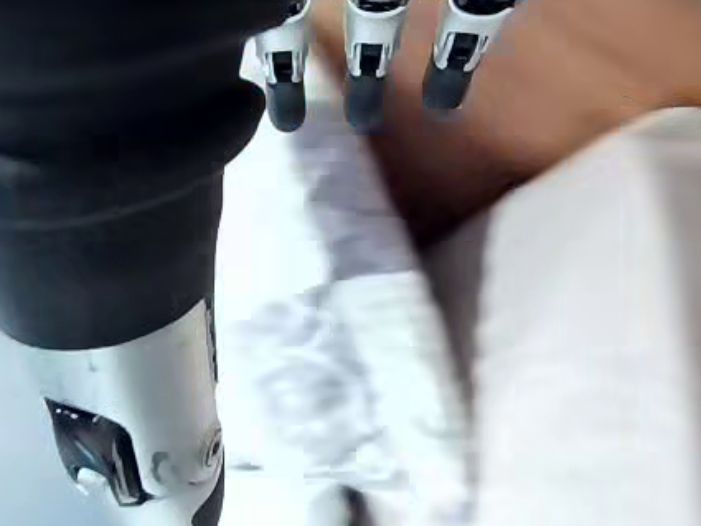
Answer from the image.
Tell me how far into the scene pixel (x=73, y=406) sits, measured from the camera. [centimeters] ~7.6 centimeters
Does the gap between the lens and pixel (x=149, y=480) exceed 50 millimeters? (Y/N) Y
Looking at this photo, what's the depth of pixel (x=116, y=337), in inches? ~2.8 inches
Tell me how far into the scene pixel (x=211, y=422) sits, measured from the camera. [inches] ~3.8 inches
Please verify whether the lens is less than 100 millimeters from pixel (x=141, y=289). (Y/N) Y
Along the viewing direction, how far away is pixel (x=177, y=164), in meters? ~0.056 meters
